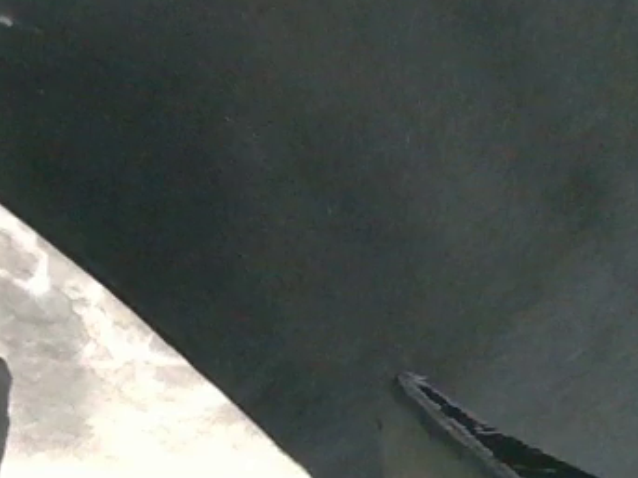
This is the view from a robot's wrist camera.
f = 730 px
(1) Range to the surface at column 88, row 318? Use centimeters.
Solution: 14.9 centimeters
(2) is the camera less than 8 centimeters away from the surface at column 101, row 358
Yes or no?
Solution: no
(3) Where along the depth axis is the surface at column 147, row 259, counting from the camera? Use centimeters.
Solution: 14.5 centimeters
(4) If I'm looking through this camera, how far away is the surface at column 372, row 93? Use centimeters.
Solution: 14.1 centimeters
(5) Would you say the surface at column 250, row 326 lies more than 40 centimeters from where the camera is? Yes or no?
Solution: no
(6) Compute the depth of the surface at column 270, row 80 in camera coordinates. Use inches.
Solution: 5.3 inches
